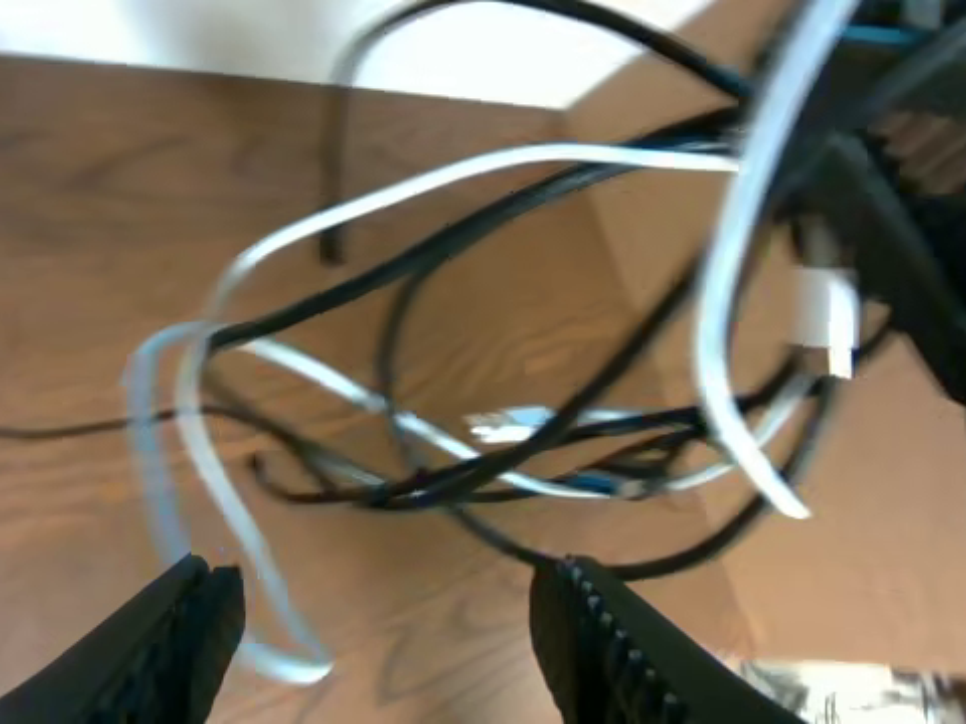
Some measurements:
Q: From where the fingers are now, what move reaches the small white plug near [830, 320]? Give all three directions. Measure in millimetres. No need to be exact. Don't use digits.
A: Right: ninety-two millimetres, up: twenty-one millimetres and forward: fifty-four millimetres.
